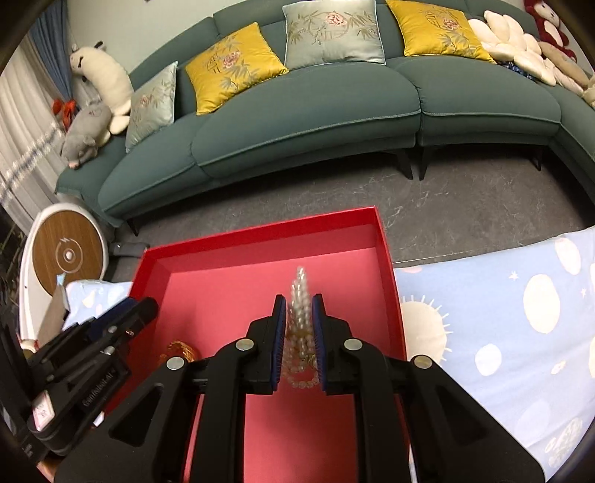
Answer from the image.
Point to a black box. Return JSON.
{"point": null}
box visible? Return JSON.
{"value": true}
